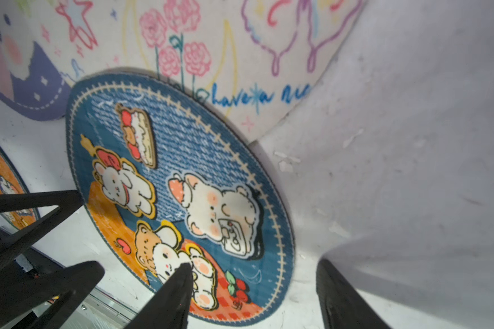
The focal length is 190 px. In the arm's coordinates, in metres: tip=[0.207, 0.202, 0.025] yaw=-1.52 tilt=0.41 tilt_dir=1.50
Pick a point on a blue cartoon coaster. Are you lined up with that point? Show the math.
Blue cartoon coaster: pixel (182, 200)
Spot straight below the gripper: (263, 254)
Error right in the image ≈ -0.051 m
Error up in the image ≈ 0.022 m
Image right, in the arm's axes = (cos(yaw), sin(yaw)) = (cos(-1.52), sin(-1.52)) = (0.051, -0.999)
Image up, in the arm's axes = (-sin(yaw), cos(yaw)) = (0.999, 0.051)
Move = error right * image right + error up * image up = -0.051 * (0.051, -0.999) + 0.022 * (0.999, 0.051) = (0.019, 0.052) m
New position = tip + move = (0.207, 0.202) + (0.019, 0.052) = (0.226, 0.254) m
Distance to move = sqrt(0.019^2 + 0.052^2) = 0.055 m
Lined up (within 0.02 m)? 0.055 >= 0.02, so no
